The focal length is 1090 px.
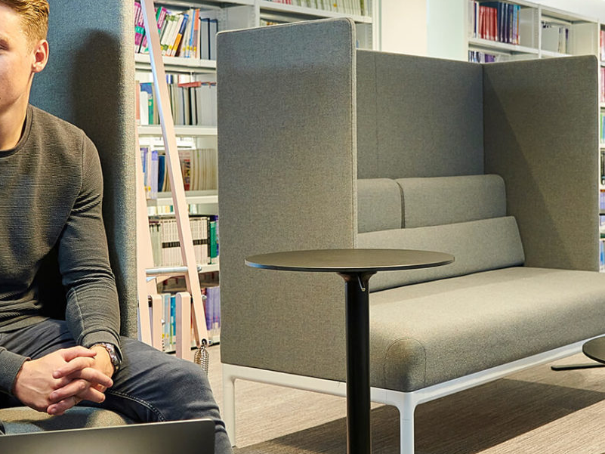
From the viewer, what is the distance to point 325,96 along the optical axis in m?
3.16

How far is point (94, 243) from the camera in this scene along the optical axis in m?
2.30

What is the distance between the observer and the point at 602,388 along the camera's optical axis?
13.6 feet

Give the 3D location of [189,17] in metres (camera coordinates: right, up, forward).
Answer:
(-0.53, 0.98, 5.19)

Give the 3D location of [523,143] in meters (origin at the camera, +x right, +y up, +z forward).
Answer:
(0.93, 0.35, 4.53)

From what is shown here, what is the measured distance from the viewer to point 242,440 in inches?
135

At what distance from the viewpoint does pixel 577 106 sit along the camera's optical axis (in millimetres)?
4294

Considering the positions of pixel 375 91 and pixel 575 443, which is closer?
pixel 575 443

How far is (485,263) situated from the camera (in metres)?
4.31

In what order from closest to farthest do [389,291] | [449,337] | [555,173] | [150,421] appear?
[150,421]
[449,337]
[389,291]
[555,173]

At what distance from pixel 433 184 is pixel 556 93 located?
2.21ft

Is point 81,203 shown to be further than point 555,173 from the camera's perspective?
No

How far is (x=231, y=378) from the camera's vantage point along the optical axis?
341 cm

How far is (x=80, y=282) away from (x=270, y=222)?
1.15 meters

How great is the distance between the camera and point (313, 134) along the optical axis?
3.21 meters

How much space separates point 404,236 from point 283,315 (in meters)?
0.78

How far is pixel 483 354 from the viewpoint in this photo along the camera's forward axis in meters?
3.18

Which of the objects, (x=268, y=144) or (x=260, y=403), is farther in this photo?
(x=260, y=403)

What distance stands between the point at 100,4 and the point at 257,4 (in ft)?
10.2

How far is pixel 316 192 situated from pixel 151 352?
1.11 meters

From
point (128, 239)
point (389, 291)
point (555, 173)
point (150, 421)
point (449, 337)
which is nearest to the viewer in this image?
point (150, 421)

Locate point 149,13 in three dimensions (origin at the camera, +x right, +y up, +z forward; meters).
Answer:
(-0.39, 0.55, 2.83)

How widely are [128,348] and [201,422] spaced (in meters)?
0.93
